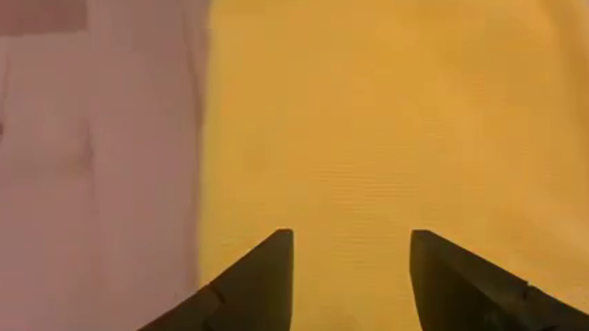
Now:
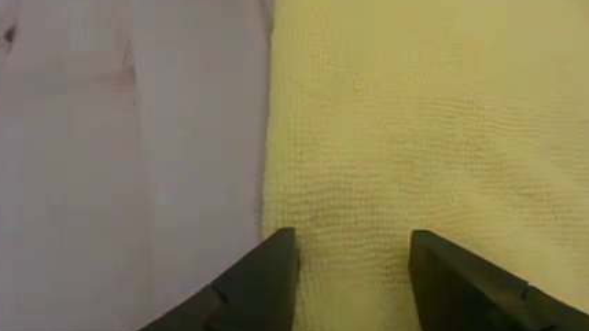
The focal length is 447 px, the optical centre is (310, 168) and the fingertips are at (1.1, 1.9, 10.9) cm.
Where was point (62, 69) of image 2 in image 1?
[37, 155]
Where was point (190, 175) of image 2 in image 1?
[133, 236]
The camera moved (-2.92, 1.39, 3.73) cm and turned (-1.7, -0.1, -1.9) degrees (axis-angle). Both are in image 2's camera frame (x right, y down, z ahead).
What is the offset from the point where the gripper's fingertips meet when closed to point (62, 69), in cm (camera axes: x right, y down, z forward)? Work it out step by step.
Match in image 1: (37, 155)
Lens distortion: small
Corrected for the turn = (37, 155) rotated by (1.7, 0.1, 1.9) degrees = (38, 133)
Parallax in y = 133 − 69 = 64 px
Pixels from centre = 133 − 168 = -35 px
Depth = (focal length × move down − pixels from centre × move ahead) / parallax = (447 × 1.39 − (-35) × 3.73) / 64 = (621.33 − (-130.55)) / 64 = 751.88 / 64 = 11.7 cm
Right of the camera = (x − centre x) × depth / focal length = (62 − 310) × 11.7 / 447 = -6.5 cm
Down from the camera = (y − centre y) × depth / focal length = (69 − 168) × 11.7 / 447 = -2.6 cm
From the fingertips = (right, down, depth) − fingertips = (-6.5, -2.6, 11.7) − (1.1, 1.9, 10.9) = (-7.6, -4.5, 0.8) cm
Between the fingers? no
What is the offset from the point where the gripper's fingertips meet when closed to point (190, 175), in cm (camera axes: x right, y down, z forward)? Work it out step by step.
Match in image 1: (133, 236)
Lens distortion: small
Corrected for the turn = (133, 236) rotated by (1.7, 0.1, 1.9) degrees = (133, 217)
Parallax in x = 133 − 190 = -57 px
Pixels from centre = 133 − 310 = -177 px
Depth = (focal length × move right − pixels from centre × move ahead) / parallax = (447 × (-2.92) − (-177) × 3.73) / (-57) = (-1305.24 − (-660.21)) / (-57) = -645.03 / (-57) = 11.3 cm
Right of the camera = (x − centre x) × depth / focal length = (190 − 310) × 11.3 / 447 = -3.0 cm
Down from the camera = (y − centre y) × depth / focal length = (175 − 168) × 11.3 / 447 = 0.2 cm
From the fingertips = (right, down, depth) − fingertips = (-3.0, 0.2, 11.3) − (1.1, 1.9, 10.9) = (-4.1, -1.7, 0.4) cm
Between the fingers? maybe
